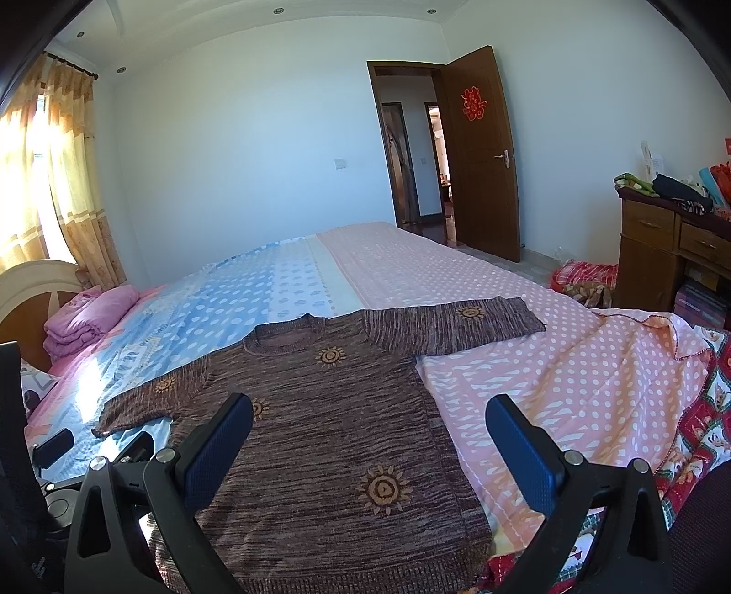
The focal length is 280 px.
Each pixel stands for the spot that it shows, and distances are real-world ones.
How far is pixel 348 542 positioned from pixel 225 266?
146.3cm

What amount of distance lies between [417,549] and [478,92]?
286.5cm

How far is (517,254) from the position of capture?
2235mm

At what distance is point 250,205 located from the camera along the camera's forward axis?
213.9 centimetres

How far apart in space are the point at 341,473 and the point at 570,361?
0.338 m

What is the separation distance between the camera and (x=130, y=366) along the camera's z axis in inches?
22.15

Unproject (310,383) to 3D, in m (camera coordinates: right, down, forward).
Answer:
(-0.090, 0.104, 0.419)

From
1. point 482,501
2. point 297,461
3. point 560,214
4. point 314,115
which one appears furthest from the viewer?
point 314,115

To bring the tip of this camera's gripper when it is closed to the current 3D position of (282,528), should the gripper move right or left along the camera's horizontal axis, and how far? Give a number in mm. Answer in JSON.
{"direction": "left", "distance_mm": 91}

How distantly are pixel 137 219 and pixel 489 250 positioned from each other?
11.208 ft

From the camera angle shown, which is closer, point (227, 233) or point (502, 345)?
point (502, 345)

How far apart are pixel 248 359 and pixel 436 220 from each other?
4367 millimetres

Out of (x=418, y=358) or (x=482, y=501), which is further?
(x=418, y=358)

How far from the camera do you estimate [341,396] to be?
38.1 cm

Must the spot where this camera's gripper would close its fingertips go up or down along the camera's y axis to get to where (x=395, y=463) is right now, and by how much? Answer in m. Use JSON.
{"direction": "down", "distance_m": 0.123}

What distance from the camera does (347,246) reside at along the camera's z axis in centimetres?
113.7

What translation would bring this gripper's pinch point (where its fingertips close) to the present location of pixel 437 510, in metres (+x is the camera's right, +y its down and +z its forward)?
(0.067, 0.156, 0.094)

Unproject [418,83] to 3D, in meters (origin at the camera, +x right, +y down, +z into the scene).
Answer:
(0.786, -3.682, 3.295)

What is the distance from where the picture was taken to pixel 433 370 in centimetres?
39.1

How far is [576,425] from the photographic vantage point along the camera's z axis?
23.4cm

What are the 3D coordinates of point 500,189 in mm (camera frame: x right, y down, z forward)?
(1171, -1118, 2139)

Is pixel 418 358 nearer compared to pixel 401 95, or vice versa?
pixel 418 358

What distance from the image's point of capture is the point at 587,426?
0.744 feet

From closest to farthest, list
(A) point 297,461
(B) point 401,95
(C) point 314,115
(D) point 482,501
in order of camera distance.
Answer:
(D) point 482,501 → (A) point 297,461 → (C) point 314,115 → (B) point 401,95

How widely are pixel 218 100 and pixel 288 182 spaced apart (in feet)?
3.578

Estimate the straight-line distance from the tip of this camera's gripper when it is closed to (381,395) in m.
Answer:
0.247

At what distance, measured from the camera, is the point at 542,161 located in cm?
164.3
